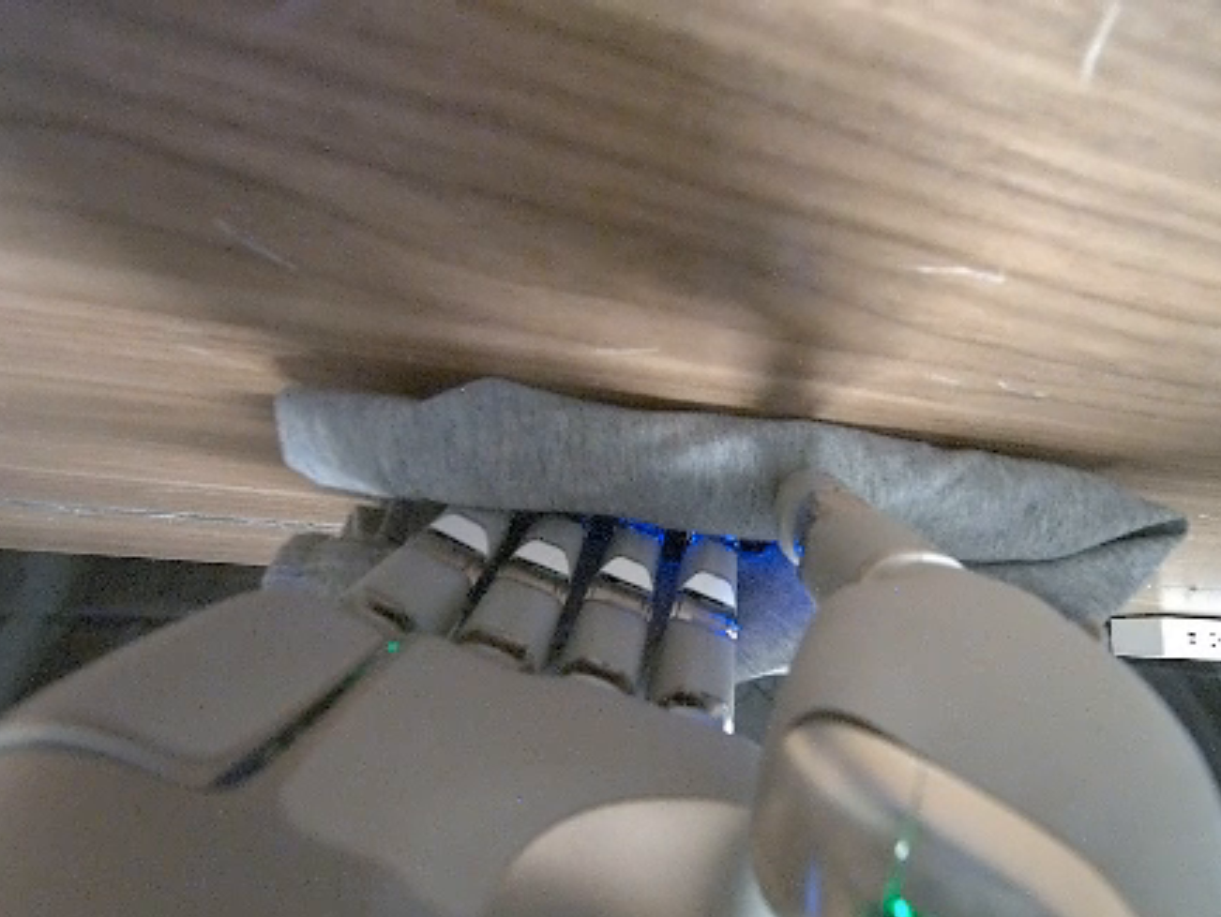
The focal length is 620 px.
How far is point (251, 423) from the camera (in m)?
0.157
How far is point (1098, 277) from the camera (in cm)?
9.6
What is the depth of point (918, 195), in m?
0.079
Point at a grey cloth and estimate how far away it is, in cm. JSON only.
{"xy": [499, 445], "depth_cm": 12.3}
